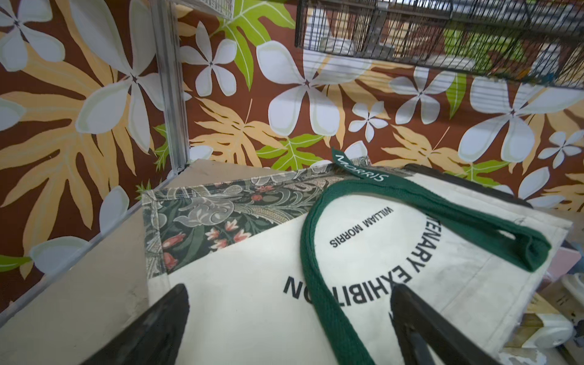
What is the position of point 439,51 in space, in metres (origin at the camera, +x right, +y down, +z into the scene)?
(0.318, -0.265, 0.442)

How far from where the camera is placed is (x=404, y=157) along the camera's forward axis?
0.554 metres

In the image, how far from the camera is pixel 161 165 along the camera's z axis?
505 millimetres

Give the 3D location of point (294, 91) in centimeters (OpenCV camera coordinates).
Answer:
(0.6, -20.5, 49.4)

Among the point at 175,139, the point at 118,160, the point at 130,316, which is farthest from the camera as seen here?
the point at 175,139

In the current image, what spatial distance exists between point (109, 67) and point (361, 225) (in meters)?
0.445

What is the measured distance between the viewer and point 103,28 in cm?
31.3

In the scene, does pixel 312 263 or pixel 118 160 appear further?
pixel 118 160

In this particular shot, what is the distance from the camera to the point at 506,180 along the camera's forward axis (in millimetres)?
570

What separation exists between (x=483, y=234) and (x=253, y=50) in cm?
49.6

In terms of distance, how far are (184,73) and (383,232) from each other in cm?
53.4

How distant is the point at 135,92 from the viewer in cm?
39.4

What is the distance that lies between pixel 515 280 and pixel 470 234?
0.147 feet

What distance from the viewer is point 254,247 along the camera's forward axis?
0.545 feet

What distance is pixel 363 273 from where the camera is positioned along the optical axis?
16.4 cm

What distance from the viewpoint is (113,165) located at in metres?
0.365

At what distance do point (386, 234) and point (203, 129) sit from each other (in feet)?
1.665

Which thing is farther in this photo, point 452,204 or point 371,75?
point 371,75

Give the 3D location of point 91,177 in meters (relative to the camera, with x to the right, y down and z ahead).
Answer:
(-0.322, -0.007, 0.327)

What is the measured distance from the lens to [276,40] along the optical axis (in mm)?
448

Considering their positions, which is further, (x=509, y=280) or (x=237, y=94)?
(x=237, y=94)

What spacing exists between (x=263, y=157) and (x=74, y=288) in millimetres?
418

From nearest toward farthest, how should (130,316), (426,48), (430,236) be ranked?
(430,236) < (130,316) < (426,48)
